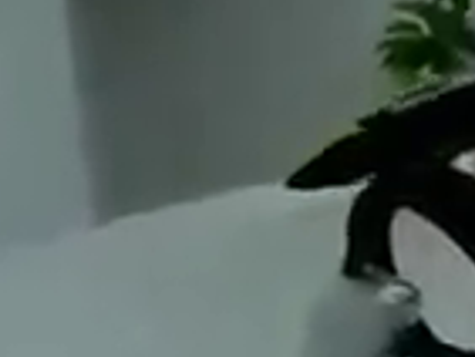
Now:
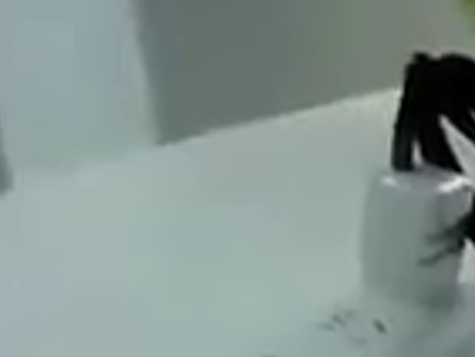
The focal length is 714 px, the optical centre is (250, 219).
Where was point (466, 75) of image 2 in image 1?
moved
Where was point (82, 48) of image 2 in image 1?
[24, 119]
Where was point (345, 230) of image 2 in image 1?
[281, 325]
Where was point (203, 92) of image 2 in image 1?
[143, 167]
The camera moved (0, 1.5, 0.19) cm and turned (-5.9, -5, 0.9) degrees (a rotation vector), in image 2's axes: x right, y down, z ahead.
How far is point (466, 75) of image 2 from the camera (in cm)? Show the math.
In image 1: it moved, so can't triangulate
Depth ≈ 25.9 cm
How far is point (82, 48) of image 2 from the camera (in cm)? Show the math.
In image 1: (24, 119)
Lens distortion: too large to triangulate
Depth ≈ 288.9 cm
